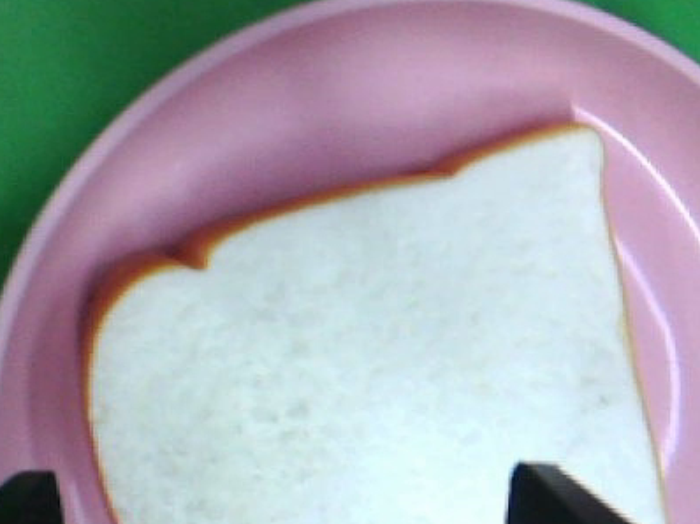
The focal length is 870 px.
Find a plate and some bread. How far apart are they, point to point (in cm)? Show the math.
Plate: pixel (373, 83), depth ≈ 20.0 cm
Bread: pixel (326, 378), depth ≈ 19.7 cm
Offset across the image ≈ 6.9 cm
Depth offset = 20.0 − 19.7 = 0.3 cm
Distance = √(offset across the image² + depth offset²) = √(6.9² + 0.3²) = 6.9 cm
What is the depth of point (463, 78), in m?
0.20
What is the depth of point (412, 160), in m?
0.21
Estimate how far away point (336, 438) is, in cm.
19.9
